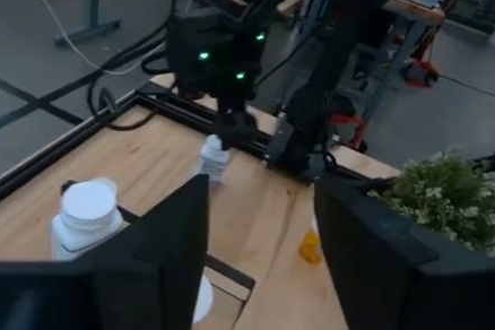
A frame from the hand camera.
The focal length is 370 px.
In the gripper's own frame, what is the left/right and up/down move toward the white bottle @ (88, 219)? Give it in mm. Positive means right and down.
[-116, 94]
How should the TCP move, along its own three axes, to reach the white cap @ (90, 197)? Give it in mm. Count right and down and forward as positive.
[-121, 87, 148]
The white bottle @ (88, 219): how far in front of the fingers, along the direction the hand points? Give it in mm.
129
